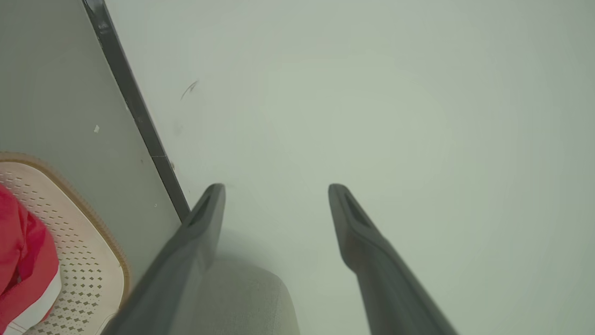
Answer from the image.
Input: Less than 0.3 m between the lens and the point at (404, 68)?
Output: No.
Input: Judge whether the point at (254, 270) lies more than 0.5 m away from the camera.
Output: Yes.
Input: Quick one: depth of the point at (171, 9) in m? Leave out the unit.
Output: 0.461
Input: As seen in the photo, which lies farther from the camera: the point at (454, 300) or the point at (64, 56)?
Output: point at (454, 300)
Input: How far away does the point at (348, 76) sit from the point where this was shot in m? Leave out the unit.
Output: 0.496
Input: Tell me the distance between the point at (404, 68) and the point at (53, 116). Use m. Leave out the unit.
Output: 0.620
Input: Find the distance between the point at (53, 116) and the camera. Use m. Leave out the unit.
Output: 0.411
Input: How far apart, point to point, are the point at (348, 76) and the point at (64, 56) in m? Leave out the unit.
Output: 0.522
